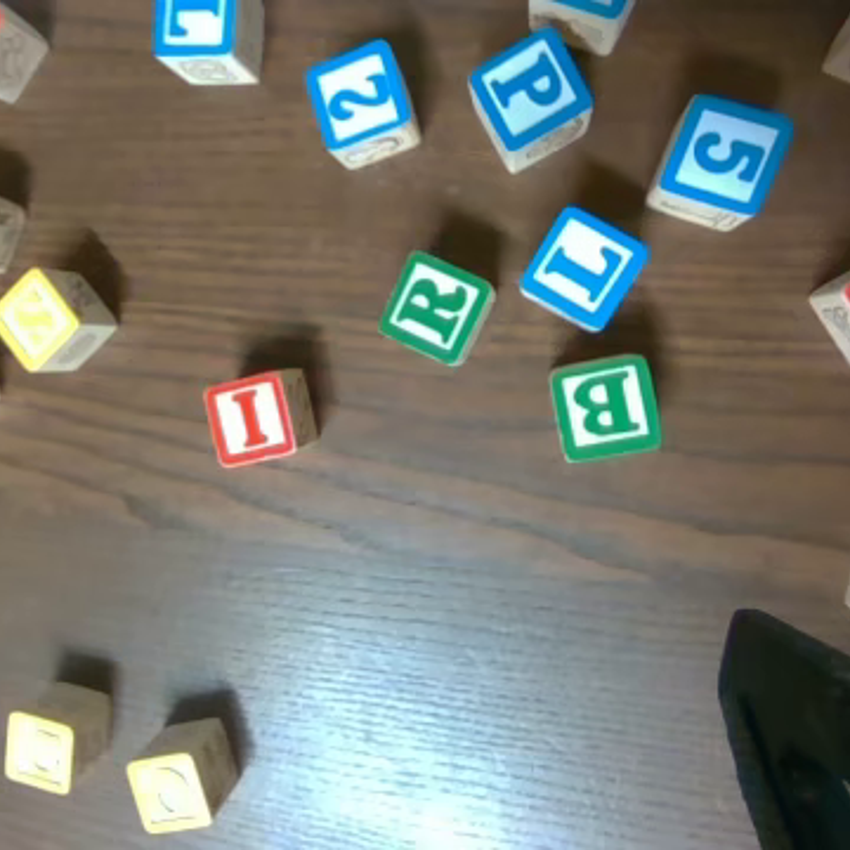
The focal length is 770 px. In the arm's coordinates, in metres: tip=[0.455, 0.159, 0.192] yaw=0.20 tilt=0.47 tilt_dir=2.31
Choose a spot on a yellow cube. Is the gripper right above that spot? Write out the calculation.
Yellow cube: pixel (185, 770)
Spot straight below the gripper: (468, 500)
Offset right in the image ≈ -0.104 m
Offset up in the image ≈ -0.105 m
Image right, in the arm's axes = (cos(yaw), sin(yaw)) = (cos(0.20), sin(0.20)) = (0.980, 0.199)
Image up, in the arm's axes = (-sin(yaw), cos(yaw)) = (-0.199, 0.980)
Move = offset right · image right + offset up · image up = -0.104 · (0.980, 0.199) + (-0.105) · (-0.199, 0.980) = (-0.081, -0.124) m
New position = tip + move = (0.455, 0.159) + (-0.081, -0.124) = (0.374, 0.035) m
Distance to move = √((-0.081)² + (-0.124)²) = 0.148 m
Lined up (within 0.02 m)? 0.148 ≥ 0.02, so no
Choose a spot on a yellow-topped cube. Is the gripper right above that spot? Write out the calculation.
Yellow-topped cube: pixel (48, 317)
Spot straight below the gripper: (468, 500)
Offset right in the image ≈ -0.157 m
Offset up in the image ≈ 0.068 m
Image right, in the arm's axes = (cos(yaw), sin(yaw)) = (cos(0.20), sin(0.20)) = (0.980, 0.199)
Image up, in the arm's axes = (-sin(yaw), cos(yaw)) = (-0.199, 0.980)
Move = offset right · image right + offset up · image up = -0.157 · (0.980, 0.199) + 0.068 · (-0.199, 0.980) = (-0.167, 0.035) m
New position = tip + move = (0.455, 0.159) + (-0.167, 0.035) = (0.288, 0.194) m
Distance to move = √((-0.167)² + 0.035²) = 0.171 m
Lined up (within 0.02 m)? 0.171 ≥ 0.02, so no
